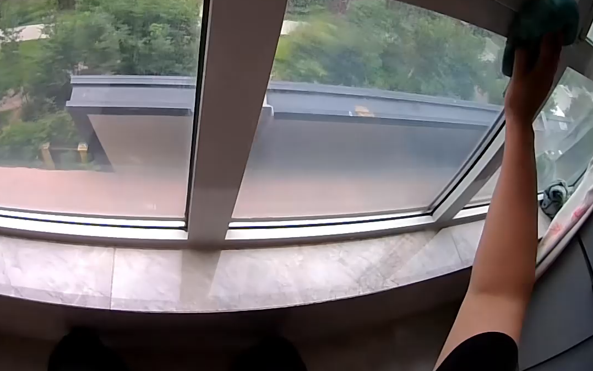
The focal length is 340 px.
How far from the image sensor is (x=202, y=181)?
45.6cm

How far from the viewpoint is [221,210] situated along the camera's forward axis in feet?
1.757

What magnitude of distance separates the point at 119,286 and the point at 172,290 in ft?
0.308

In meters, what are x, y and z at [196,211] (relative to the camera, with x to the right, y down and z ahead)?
(-0.157, 0.043, 0.520)

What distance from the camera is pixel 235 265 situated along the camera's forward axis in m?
0.619

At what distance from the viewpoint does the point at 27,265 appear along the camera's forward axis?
46.7 cm

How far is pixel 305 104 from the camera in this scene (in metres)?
0.722

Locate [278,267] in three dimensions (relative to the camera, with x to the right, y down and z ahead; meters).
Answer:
(-0.029, 0.159, 0.648)

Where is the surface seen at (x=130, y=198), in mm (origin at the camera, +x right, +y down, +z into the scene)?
(-305, 31, 576)

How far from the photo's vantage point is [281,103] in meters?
0.695

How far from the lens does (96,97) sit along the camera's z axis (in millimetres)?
580

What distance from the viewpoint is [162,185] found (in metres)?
0.614

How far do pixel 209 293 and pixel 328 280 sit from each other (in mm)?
233

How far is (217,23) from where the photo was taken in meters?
0.279
